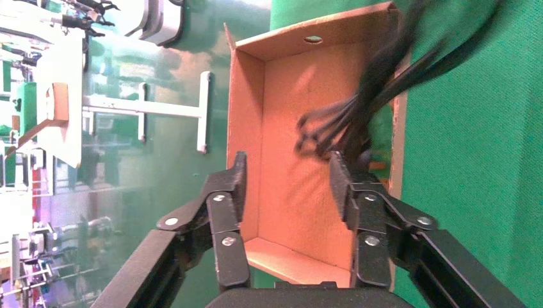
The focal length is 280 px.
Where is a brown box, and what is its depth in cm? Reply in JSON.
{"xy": [294, 72], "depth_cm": 31.5}
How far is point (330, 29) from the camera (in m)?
0.246
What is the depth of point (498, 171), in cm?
20.9
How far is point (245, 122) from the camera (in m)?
0.331
